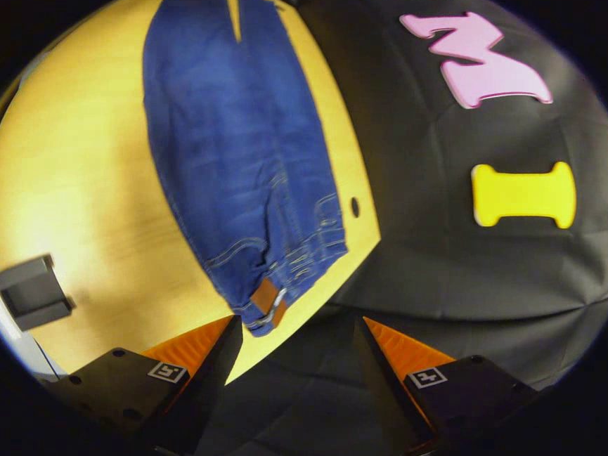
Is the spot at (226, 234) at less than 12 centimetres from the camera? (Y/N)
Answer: N.
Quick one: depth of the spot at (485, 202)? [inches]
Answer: That's 15.8 inches.
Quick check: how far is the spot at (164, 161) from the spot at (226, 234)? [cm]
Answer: The distance is about 10.8 centimetres.
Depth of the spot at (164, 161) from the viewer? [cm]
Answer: That's 17.7 centimetres.
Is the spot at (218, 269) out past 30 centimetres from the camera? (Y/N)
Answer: N.
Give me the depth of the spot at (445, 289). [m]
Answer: Its depth is about 0.530 metres.
